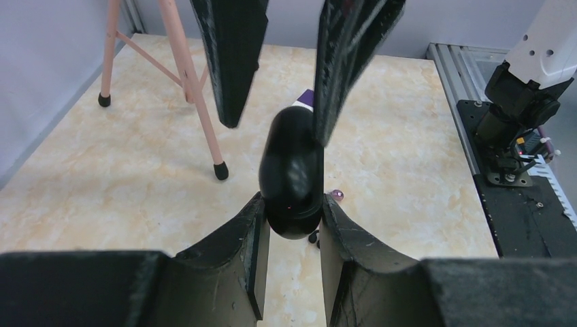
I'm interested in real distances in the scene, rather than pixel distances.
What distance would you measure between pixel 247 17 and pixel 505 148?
0.51 m

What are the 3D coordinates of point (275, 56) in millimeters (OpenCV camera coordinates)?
(-39, -237, 654)

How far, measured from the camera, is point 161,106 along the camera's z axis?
54.2cm

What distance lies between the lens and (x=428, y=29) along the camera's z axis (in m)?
0.69

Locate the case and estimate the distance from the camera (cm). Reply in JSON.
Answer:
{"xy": [292, 177], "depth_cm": 11.4}

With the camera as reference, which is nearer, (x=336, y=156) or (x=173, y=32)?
(x=173, y=32)

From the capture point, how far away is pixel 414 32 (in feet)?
2.27

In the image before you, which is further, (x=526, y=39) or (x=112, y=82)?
(x=112, y=82)

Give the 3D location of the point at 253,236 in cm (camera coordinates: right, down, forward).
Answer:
(-1.3, 2.3, 9.3)

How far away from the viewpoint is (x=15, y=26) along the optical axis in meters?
0.47

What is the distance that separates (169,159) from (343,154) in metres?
0.28

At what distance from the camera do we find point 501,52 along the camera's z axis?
0.69 metres

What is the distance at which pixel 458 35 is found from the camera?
68.9cm

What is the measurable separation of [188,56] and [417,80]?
472mm

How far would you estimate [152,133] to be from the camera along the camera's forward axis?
0.50 m

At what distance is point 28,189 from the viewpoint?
425 millimetres

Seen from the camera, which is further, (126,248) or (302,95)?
(302,95)

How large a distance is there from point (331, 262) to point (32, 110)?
0.63 m
